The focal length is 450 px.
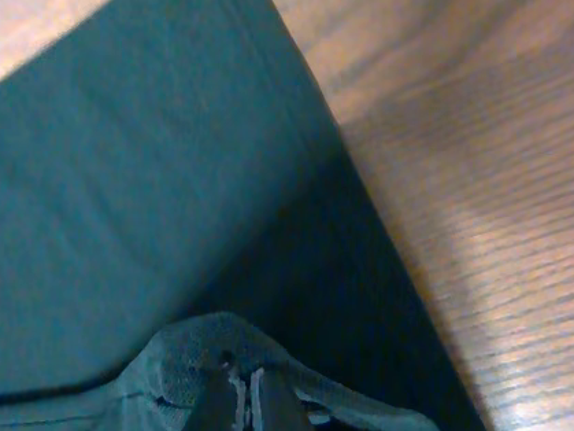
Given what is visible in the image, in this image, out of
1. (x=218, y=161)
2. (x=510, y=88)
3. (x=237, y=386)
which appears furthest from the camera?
(x=218, y=161)

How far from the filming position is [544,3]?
0.180 m

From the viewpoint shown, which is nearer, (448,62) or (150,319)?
(448,62)

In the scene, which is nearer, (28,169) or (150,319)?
(150,319)

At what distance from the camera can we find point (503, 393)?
0.181 meters

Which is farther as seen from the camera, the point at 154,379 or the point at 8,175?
the point at 8,175

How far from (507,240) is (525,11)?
0.295ft

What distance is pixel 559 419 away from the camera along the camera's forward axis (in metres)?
0.176

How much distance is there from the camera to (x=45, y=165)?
24.2 centimetres

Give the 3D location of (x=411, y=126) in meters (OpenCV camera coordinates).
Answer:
(0.052, -0.037, 0.192)

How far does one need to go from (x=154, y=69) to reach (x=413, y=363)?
18.5cm

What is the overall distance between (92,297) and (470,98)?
0.207 meters

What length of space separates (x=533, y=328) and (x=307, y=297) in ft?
0.293

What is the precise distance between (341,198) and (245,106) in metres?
0.064

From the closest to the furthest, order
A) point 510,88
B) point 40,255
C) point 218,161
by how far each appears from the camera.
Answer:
point 510,88
point 218,161
point 40,255

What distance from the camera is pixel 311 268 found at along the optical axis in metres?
0.201

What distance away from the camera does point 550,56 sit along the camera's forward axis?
0.589 ft

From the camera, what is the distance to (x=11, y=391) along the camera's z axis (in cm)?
24.6

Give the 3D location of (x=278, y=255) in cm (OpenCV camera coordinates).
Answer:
(-0.4, 1.9, 20.6)

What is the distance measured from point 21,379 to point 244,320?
0.147 m

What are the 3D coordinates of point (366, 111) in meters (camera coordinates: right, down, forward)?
(0.034, -0.045, 0.198)

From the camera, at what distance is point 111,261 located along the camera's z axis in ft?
0.755

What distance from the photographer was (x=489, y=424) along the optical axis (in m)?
0.182
